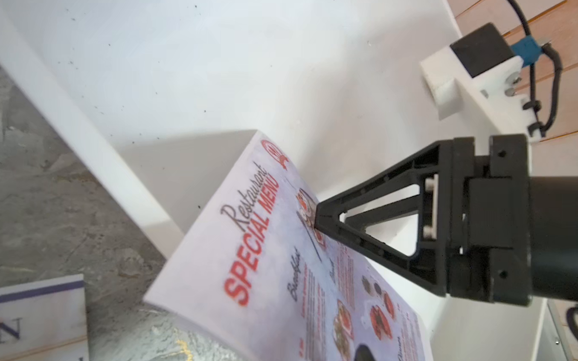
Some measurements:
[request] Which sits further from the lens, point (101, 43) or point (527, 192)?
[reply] Point (101, 43)
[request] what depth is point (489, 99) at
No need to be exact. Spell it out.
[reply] Fifteen centimetres
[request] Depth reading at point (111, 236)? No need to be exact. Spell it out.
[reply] Fifteen centimetres
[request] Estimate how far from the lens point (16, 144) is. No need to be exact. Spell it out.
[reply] Fourteen centimetres
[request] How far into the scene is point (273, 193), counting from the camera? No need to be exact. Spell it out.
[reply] Fourteen centimetres
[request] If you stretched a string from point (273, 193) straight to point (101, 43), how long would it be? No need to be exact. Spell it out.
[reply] Eleven centimetres
